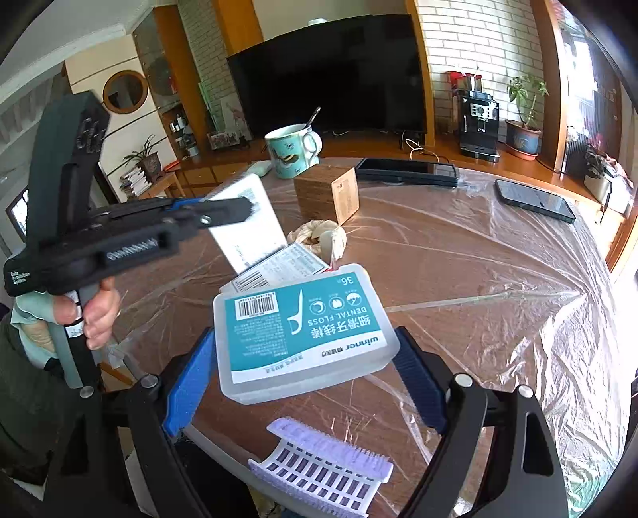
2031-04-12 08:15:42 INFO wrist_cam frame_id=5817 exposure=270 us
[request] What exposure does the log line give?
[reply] 270 us
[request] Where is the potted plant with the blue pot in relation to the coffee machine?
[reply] The plant in the blue pot is next to the coffee machine, on its right.
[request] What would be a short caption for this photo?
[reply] Gripper over a plastic-covered table
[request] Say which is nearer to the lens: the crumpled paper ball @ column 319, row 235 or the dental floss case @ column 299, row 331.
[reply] the dental floss case
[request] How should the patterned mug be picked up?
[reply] Upright, by its handle
